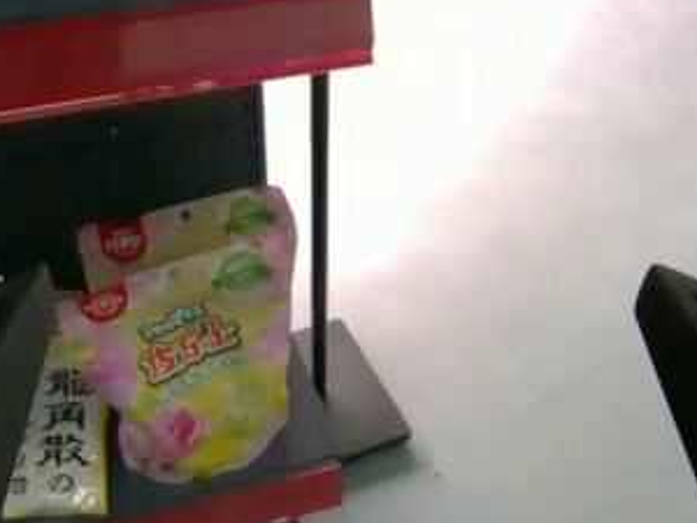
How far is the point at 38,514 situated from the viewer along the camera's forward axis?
23.56 inches

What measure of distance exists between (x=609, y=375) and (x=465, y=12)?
1.494 m

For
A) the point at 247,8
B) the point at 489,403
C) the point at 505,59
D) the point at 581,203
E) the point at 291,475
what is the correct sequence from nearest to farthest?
the point at 247,8, the point at 291,475, the point at 489,403, the point at 581,203, the point at 505,59

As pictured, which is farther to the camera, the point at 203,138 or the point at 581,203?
the point at 581,203

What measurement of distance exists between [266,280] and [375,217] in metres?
1.279

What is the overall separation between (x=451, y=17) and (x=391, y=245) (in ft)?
3.700

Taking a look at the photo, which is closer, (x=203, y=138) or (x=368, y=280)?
(x=203, y=138)

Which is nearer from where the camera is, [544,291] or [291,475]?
[291,475]

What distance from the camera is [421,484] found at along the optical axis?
1.333 meters

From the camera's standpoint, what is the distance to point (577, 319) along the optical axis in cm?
166.8

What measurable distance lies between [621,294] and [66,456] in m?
1.384

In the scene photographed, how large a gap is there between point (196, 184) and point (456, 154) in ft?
4.381

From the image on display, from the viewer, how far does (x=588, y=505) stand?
1350mm

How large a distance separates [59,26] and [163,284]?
243 millimetres

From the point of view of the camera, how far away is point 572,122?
7.158ft

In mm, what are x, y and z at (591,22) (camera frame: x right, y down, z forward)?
(784, -769, 2621)

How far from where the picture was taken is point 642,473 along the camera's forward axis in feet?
4.629

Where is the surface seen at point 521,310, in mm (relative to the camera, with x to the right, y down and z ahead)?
(369, 110, 1669)

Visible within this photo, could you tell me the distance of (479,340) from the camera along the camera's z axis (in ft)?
5.232

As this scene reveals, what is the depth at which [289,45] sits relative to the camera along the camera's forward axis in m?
0.369

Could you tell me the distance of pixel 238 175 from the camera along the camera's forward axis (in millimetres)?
809

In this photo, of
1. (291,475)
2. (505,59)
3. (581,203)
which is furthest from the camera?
(505,59)

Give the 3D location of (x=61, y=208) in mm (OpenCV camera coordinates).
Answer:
(-287, -53, 752)
